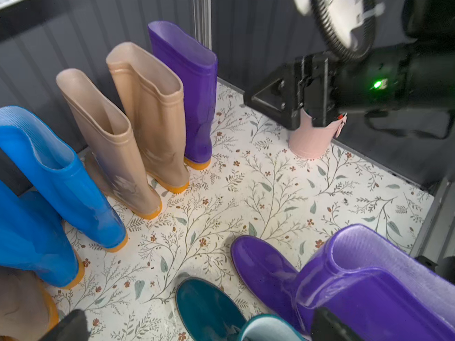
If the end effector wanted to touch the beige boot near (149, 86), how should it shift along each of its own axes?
6.8 centimetres to the left, then 5.6 centimetres up, then 29.9 centimetres forward
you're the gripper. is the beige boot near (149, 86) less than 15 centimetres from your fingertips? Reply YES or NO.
NO
